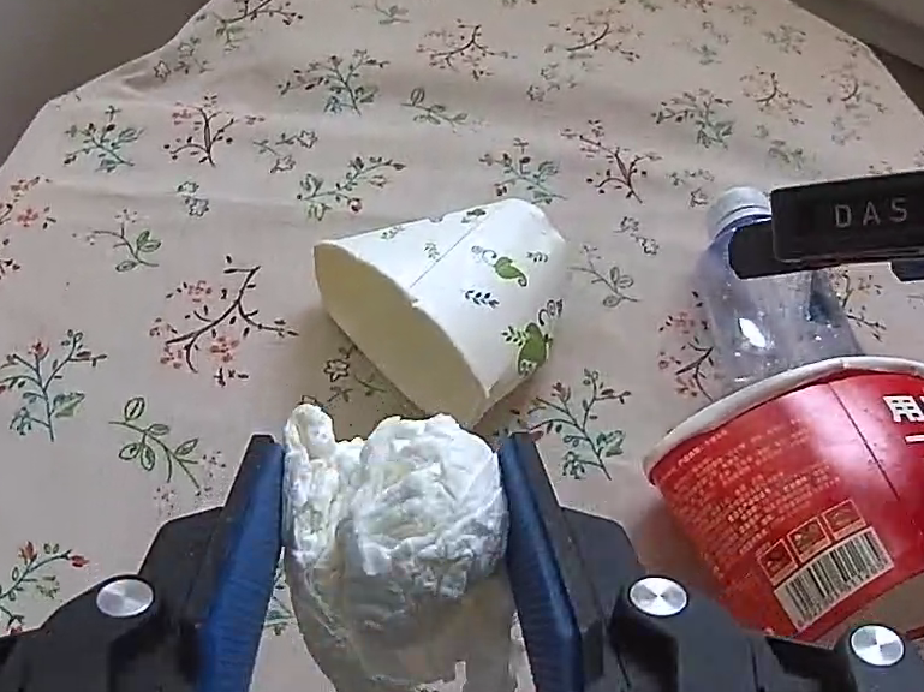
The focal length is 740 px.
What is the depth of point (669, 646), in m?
0.067
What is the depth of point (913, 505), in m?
0.171
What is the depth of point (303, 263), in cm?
30.5
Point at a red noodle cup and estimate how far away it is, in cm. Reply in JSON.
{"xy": [797, 482], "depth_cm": 19.5}
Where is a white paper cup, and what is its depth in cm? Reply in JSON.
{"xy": [455, 303], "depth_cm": 24.9}
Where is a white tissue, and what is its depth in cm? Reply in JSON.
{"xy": [395, 520], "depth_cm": 10.4}
